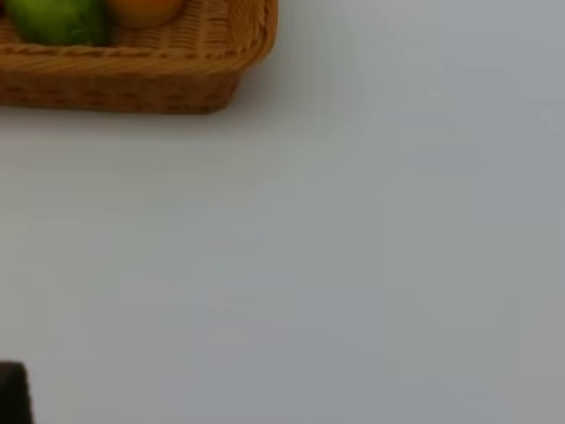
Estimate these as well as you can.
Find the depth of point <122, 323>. roughly 437 mm
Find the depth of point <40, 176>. roughly 505 mm
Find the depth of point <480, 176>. roughly 520 mm
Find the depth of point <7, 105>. roughly 543 mm
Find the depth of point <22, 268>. roughly 458 mm
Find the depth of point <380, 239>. roughly 481 mm
